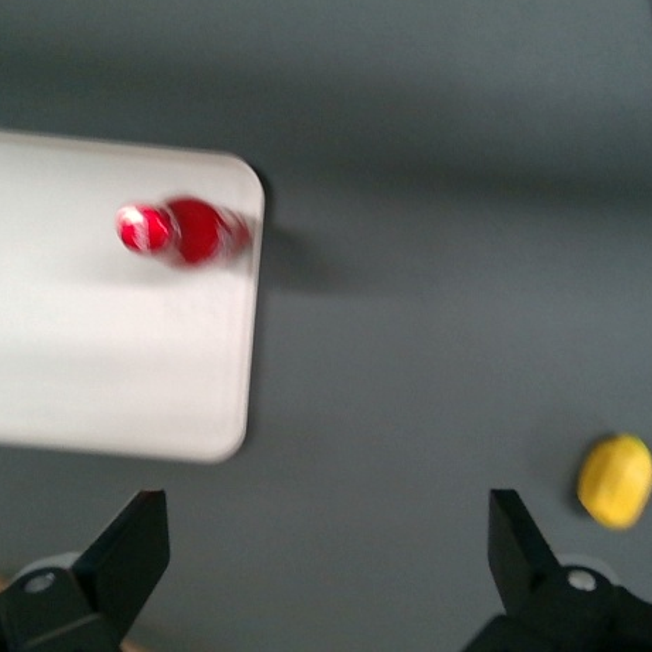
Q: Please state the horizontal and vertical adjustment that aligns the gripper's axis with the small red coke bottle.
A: Correction is 100 millimetres to the left and 79 millimetres up.
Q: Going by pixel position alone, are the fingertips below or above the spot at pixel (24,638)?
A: The fingertips appear above the spot at pixel (24,638) in the 2D image.
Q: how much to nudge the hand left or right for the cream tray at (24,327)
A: 289 millimetres to the left, more or less.
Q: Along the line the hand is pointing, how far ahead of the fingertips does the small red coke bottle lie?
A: I'd say 191 millimetres.
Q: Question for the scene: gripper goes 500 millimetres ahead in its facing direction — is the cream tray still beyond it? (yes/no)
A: No.
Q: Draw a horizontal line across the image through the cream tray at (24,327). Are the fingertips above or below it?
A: The fingertips appear below the cream tray at (24,327) in the image.
